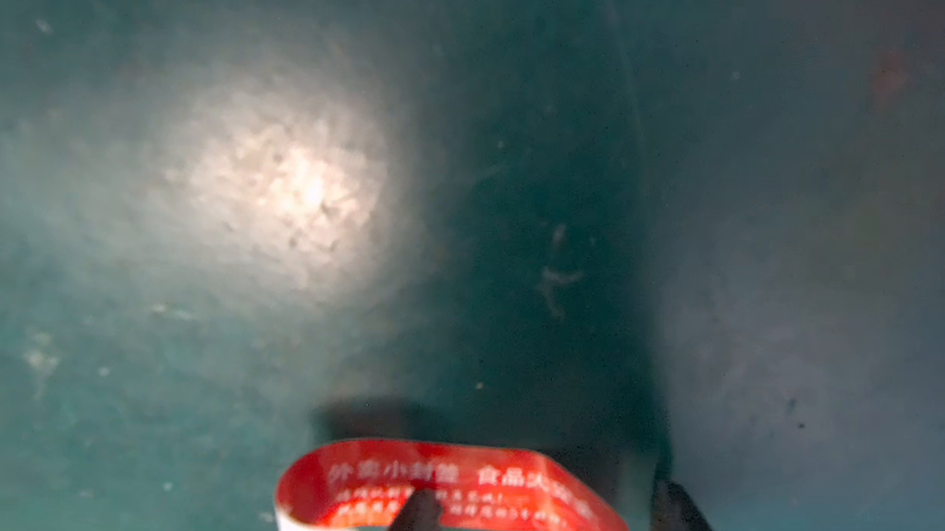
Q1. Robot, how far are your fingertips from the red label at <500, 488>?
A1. 13 millimeters

